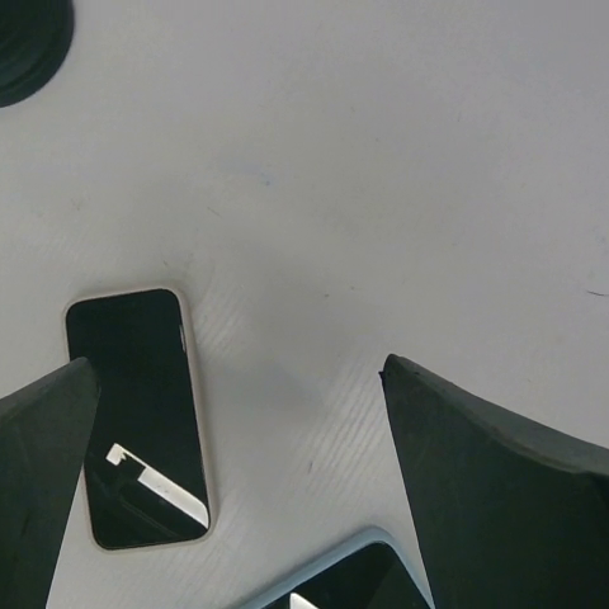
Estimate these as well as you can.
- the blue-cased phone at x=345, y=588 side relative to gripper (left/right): Right.
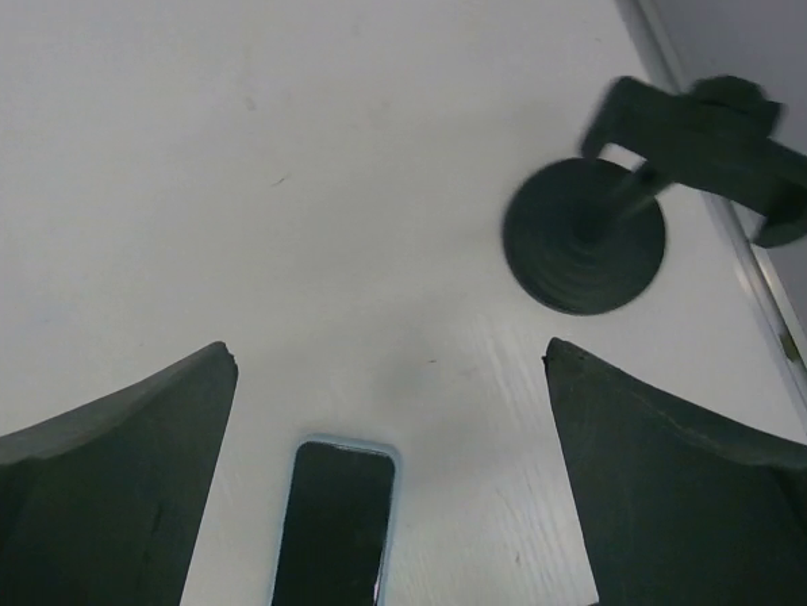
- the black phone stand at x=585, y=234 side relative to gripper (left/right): Right.
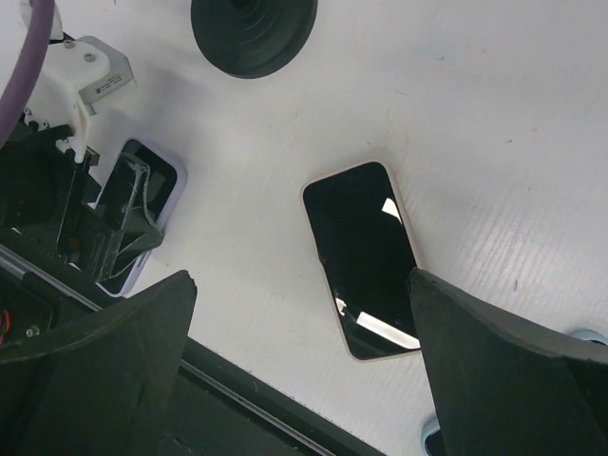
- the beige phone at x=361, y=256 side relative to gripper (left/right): Right.
